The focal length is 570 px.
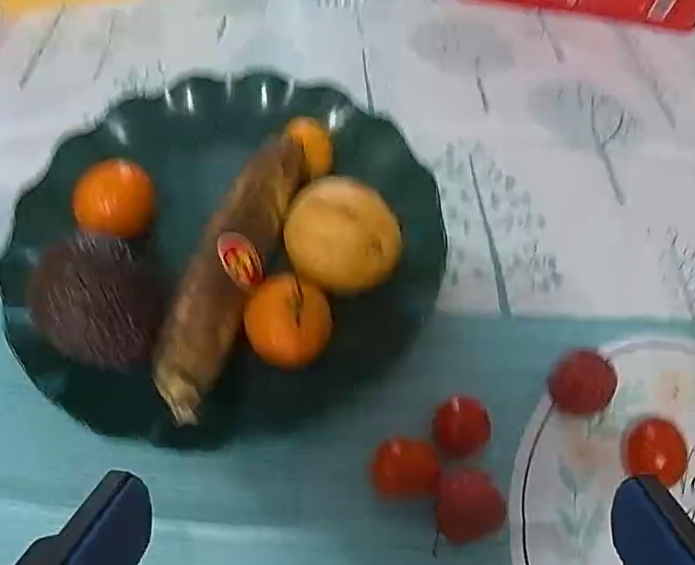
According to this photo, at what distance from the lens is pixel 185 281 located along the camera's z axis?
0.829ft

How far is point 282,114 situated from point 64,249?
6.55 inches

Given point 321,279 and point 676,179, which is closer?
point 321,279

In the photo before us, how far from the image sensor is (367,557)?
0.748ft

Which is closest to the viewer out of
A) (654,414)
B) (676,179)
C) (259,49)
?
(654,414)

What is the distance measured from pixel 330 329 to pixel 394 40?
0.885 ft

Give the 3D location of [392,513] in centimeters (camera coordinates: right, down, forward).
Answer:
(1.9, 10.3, 23.9)

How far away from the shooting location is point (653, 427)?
23.9 cm

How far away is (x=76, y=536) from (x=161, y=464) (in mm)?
172

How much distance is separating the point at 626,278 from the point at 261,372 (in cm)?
21.9

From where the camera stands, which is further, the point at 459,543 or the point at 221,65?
the point at 221,65

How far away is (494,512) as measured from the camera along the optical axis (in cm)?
21.6

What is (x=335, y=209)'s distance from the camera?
25.4 cm

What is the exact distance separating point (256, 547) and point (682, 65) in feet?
1.750

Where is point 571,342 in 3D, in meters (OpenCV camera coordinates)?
(0.121, 0.031, 0.288)

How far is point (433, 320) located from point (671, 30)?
17.53 inches

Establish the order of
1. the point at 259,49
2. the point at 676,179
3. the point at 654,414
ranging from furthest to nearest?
the point at 259,49, the point at 676,179, the point at 654,414

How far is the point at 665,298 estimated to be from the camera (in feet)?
1.006

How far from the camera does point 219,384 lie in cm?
25.9

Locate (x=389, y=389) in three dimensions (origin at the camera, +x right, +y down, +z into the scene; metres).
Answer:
(0.020, 0.052, 0.270)

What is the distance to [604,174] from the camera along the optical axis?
14.03 inches

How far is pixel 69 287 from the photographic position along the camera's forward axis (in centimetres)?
22.4
